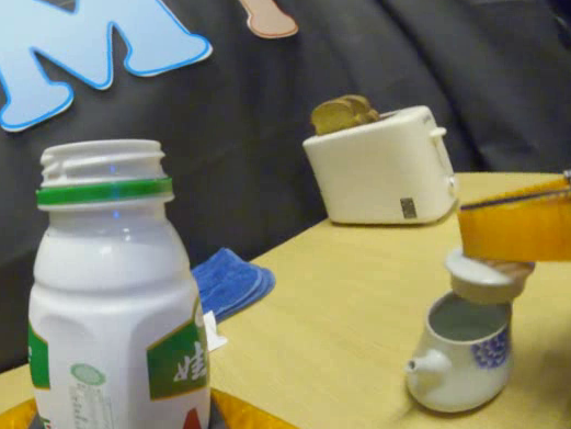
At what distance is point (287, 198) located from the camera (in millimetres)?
627

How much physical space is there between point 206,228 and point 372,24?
758 mm

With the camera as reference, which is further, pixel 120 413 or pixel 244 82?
pixel 244 82

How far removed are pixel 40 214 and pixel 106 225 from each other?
17.05 inches

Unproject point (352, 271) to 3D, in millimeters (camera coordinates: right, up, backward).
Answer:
(92, -80, -456)

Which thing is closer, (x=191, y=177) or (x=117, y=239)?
(x=117, y=239)

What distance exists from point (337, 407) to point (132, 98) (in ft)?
1.702

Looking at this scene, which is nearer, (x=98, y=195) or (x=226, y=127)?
(x=98, y=195)

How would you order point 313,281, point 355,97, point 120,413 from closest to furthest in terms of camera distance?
point 120,413, point 313,281, point 355,97

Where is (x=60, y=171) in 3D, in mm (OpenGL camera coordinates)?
(-56, 14, -75)

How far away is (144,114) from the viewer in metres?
0.487

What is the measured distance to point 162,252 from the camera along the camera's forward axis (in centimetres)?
8.5

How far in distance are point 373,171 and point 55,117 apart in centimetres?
48.2

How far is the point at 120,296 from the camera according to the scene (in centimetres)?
7.4

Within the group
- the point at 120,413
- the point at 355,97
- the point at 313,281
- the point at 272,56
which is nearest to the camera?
the point at 120,413

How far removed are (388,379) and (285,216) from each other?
1.357ft

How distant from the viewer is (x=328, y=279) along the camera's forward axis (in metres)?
0.457

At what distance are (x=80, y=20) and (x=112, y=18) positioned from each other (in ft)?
0.178

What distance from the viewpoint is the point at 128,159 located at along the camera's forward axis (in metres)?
0.082

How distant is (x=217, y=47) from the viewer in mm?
561

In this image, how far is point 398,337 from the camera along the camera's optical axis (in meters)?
0.295

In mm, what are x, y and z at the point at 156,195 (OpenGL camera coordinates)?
(-33, 6, -86)

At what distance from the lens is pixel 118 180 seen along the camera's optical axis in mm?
78
